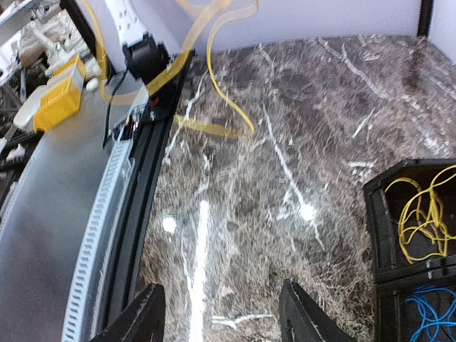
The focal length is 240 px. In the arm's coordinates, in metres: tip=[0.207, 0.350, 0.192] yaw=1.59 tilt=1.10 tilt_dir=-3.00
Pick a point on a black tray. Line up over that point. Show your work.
Black tray: pixel (383, 206)
Going straight down, the gripper lands at: (262, 315)
Gap right in the image ≈ 0.148 m
Gap up in the image ≈ 0.090 m
Image right, in the arm's axes = (cos(yaw), sin(yaw)) = (cos(1.59), sin(1.59)) = (-0.019, 1.000)
Image up, in the arm's axes = (-sin(yaw), cos(yaw)) = (-1.000, -0.019)
Move = gap right × image right + gap up × image up = 0.148 × (-0.019, 1.000) + 0.090 × (-1.000, -0.019) = (-0.093, 0.146) m
Goal = tip + move = (0.207, 0.350) + (-0.093, 0.146) = (0.114, 0.496) m
Length of the move = √((-0.093)² + 0.146²) = 0.173 m
Lined up before moving (within 0.02 m)? 0.173 ≥ 0.02, so no
